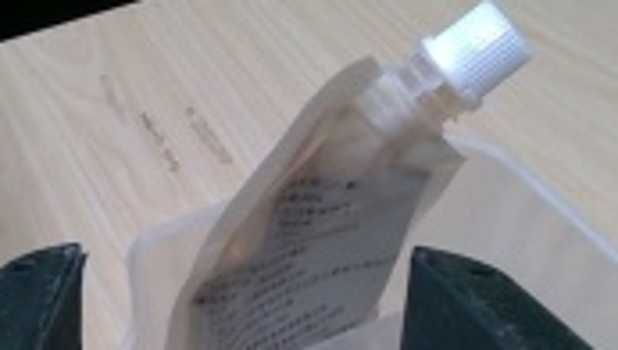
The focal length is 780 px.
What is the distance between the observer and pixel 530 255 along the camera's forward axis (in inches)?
10.34

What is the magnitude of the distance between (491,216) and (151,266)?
114 millimetres

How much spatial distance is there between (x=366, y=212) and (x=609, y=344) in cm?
8.6

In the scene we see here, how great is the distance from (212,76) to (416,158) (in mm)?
258

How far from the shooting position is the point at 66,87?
1.435 ft

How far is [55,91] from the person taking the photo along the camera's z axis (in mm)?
435

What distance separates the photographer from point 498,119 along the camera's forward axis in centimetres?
42.6

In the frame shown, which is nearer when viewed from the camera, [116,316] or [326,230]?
[326,230]

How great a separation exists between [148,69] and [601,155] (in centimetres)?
24.2

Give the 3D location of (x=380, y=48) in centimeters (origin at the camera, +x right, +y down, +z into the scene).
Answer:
(3.9, -7.2, 47.2)

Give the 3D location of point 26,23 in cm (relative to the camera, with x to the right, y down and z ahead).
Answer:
(-37.6, -20.5, 101.1)

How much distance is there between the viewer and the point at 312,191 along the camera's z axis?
0.658ft

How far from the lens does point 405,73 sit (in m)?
0.194

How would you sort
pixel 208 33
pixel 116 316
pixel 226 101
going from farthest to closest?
pixel 208 33 → pixel 226 101 → pixel 116 316

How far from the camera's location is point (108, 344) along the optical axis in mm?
311

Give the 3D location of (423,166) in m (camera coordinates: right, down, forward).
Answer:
(0.029, -0.002, 0.213)

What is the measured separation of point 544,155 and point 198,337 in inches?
9.88

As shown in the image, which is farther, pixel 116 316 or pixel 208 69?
pixel 208 69

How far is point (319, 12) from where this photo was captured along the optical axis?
498mm

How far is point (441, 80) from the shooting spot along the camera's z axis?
0.622ft

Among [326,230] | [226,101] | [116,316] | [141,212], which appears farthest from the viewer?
[226,101]

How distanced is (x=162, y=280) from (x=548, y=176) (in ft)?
0.725

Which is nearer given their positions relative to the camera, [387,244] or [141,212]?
[387,244]
